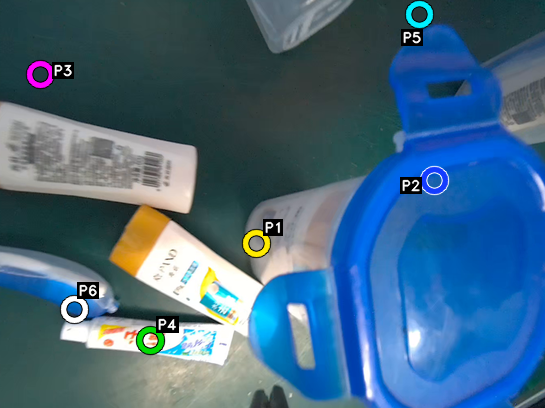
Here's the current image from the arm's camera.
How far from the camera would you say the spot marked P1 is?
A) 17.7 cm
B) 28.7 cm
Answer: A
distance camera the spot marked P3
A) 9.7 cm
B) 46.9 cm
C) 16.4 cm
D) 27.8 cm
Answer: C
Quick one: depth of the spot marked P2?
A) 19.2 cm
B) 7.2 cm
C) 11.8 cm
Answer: B
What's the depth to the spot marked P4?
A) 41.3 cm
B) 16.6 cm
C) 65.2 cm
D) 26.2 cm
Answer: B
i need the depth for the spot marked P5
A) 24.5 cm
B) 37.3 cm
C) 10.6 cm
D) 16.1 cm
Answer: A
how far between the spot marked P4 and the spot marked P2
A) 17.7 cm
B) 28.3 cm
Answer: A
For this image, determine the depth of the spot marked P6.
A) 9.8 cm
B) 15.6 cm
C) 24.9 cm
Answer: B
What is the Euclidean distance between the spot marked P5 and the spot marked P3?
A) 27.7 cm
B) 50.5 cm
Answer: A
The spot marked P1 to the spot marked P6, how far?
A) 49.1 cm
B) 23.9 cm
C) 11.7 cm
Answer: C
